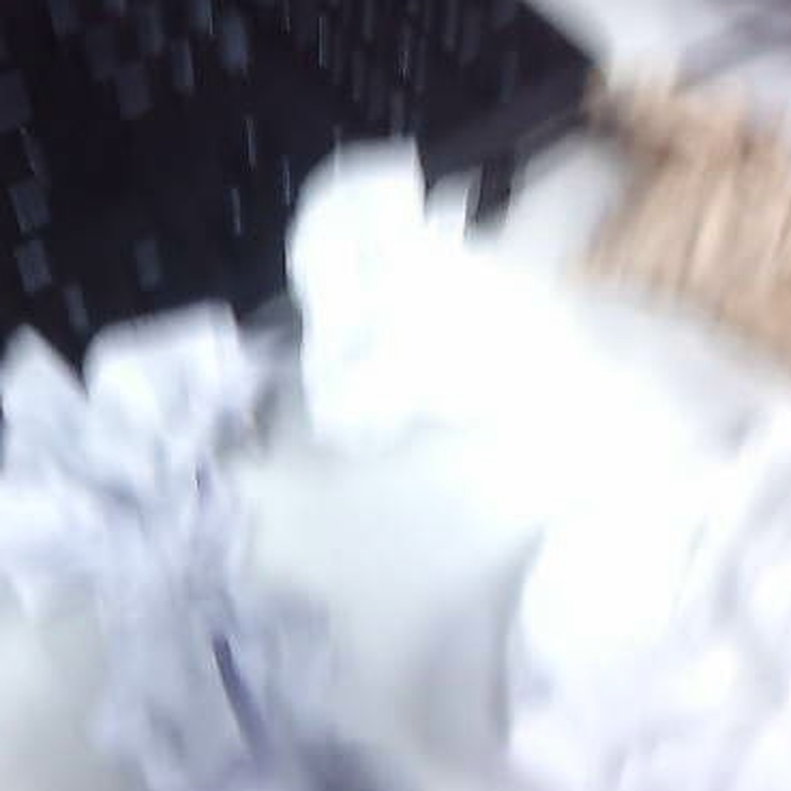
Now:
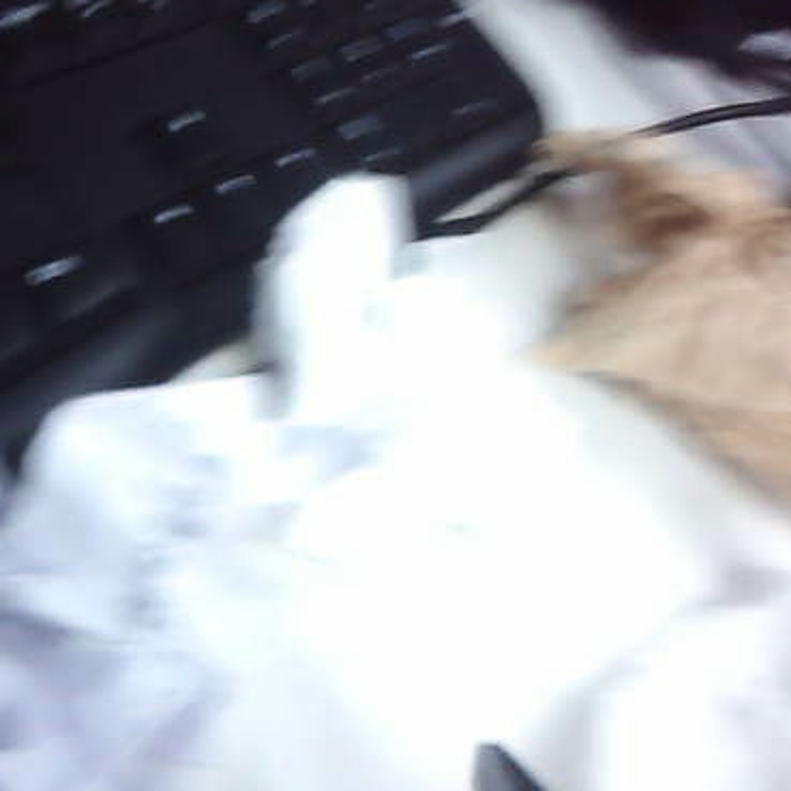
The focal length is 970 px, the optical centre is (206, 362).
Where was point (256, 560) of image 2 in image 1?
[291, 446]
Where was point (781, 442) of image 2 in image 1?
[785, 328]
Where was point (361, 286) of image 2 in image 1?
[365, 244]
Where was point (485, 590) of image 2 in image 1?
[477, 461]
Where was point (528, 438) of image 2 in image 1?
[537, 347]
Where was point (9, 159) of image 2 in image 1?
[132, 195]
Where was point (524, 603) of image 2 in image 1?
[511, 470]
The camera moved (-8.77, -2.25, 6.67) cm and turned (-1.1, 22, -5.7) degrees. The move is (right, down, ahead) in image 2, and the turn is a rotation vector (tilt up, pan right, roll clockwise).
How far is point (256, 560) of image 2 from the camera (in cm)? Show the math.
Match in image 1: (291, 446)
Lens distortion: small
With the camera's turn undone = (291, 446) rotated by (1.1, -22, 5.7) degrees = (-98, 419)
Shift in x = -98 - 256 = -354 px
Pixels from centre = -98 - 206 = -304 px
Depth = (focal length * move right - pixels from centre * move ahead) / shift = (970 * (-8.77) - (-304) * 6.67) / (-354) = (-8506.9 - (-2027.68)) / (-354) = -6479.22 / (-354) = 18.3 cm
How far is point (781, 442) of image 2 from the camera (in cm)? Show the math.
Match in image 1: (785, 328)
Lens distortion: small
With the camera's turn undone = (785, 328) rotated by (1.1, -22, 5.7) degrees = (359, 348)
Shift in x = 359 - 781 = -422 px
Pixels from centre = 359 - 206 = 153 px
Depth = (focal length * move right - pixels from centre * move ahead) / shift = (970 * (-8.77) - 153 * 6.67) / (-422) = (-8506.9 - 1020.51) / (-422) = -9527.41 / (-422) = 22.6 cm
